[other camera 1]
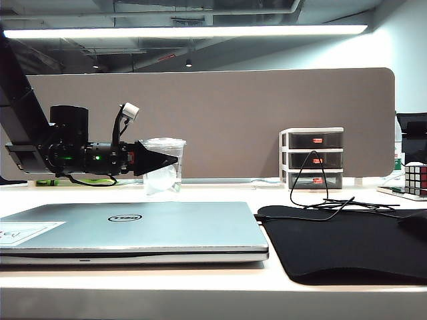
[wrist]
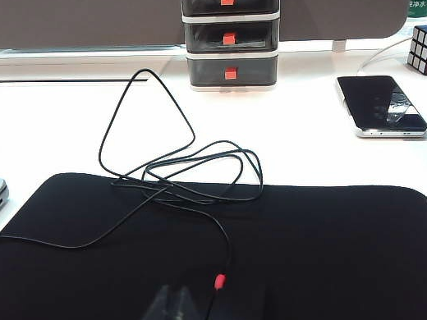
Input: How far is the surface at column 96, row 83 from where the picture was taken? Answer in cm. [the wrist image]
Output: About 61.0 cm.
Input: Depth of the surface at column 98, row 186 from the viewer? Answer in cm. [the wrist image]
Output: Depth: 36.0 cm.
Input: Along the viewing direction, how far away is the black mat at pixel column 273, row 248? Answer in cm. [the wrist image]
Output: The black mat at pixel column 273, row 248 sits about 28.0 cm away.
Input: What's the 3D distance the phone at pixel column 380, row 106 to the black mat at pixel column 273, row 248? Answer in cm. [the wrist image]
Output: Roughly 26.1 cm in a straight line.
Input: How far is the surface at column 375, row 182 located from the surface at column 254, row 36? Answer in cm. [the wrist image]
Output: roughly 25.9 cm
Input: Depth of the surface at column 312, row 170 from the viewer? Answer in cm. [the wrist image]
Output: The camera is 36.8 cm from the surface at column 312, row 170.
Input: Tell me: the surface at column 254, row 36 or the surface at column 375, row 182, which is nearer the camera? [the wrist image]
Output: The surface at column 375, row 182 sits closer.
